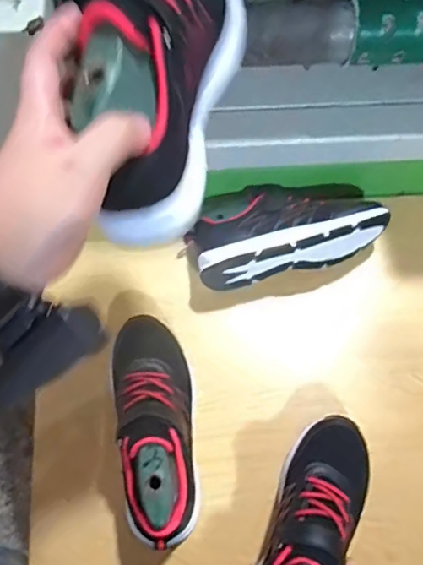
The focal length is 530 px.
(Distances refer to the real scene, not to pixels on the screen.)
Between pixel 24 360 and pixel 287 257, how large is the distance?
41.0cm

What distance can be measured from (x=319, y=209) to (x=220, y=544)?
39.7cm

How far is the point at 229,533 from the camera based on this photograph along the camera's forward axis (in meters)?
0.57

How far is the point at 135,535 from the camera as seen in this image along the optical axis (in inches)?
22.33

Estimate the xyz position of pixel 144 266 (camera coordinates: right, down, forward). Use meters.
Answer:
(-0.086, -0.020, 0.684)

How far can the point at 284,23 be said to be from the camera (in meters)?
0.51

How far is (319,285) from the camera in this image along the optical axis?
0.68 m

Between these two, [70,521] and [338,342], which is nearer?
[70,521]

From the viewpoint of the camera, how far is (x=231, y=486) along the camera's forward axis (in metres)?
0.59

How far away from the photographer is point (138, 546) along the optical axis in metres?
0.56

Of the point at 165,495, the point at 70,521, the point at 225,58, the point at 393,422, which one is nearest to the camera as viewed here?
the point at 225,58

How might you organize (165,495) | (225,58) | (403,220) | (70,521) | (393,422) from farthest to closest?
(403,220), (393,422), (70,521), (165,495), (225,58)

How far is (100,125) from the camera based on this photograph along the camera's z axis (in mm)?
285

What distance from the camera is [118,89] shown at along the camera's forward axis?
30.1 cm

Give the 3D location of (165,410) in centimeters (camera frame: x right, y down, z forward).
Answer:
(-4.6, 12.8, 53.0)

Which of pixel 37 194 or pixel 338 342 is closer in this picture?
pixel 37 194

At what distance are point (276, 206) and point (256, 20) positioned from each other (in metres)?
0.21

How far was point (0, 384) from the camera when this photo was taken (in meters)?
0.28

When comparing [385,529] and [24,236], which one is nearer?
[24,236]

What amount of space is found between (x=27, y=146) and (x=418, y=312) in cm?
55.0

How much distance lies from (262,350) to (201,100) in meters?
0.36

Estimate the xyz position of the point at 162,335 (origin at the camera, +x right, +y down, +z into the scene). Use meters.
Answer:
(-0.057, 0.062, 0.620)

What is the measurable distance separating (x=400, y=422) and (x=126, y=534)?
34.3 cm
